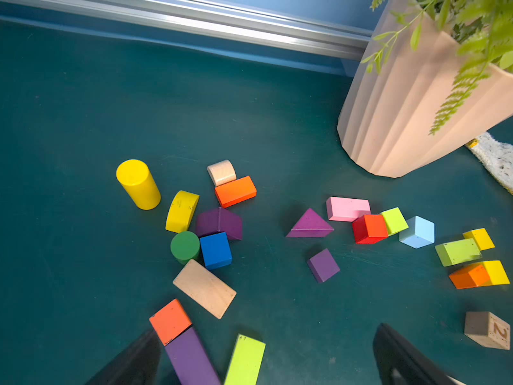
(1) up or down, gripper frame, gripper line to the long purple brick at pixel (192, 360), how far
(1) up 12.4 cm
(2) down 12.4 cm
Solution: (2)
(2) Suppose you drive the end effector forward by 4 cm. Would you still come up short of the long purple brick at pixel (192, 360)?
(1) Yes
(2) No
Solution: (1)
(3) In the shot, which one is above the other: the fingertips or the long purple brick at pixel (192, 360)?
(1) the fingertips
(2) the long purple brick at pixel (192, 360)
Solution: (1)
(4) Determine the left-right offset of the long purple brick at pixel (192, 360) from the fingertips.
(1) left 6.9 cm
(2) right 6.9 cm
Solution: (1)
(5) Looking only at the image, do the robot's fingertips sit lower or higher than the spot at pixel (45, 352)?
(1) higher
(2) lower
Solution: (1)
